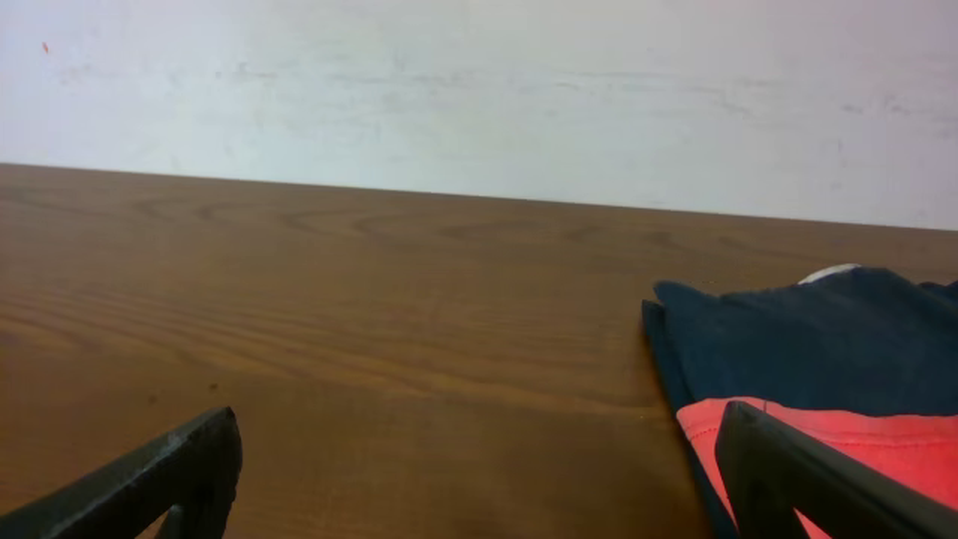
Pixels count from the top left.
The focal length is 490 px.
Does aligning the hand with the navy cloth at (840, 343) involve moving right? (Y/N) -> Y
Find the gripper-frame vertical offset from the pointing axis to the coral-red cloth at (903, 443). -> down 0.125 m
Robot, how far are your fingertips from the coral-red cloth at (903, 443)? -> 0.293 m
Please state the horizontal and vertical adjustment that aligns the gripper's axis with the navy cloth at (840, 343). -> right 0.240 m and down 0.106 m
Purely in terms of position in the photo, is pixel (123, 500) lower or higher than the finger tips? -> lower
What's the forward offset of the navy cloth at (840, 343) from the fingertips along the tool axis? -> 0.198 m
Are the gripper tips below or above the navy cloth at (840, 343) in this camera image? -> below
